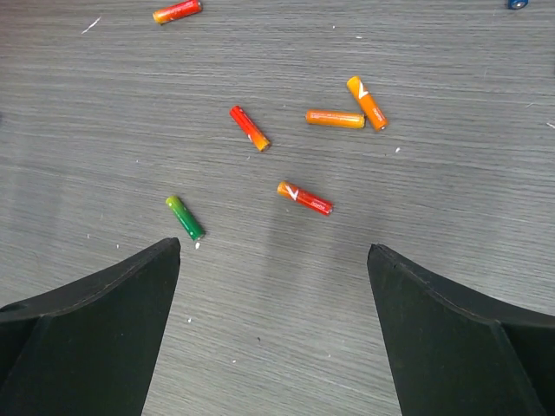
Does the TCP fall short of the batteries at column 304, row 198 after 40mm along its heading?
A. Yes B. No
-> A
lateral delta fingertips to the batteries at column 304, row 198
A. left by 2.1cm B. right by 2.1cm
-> B
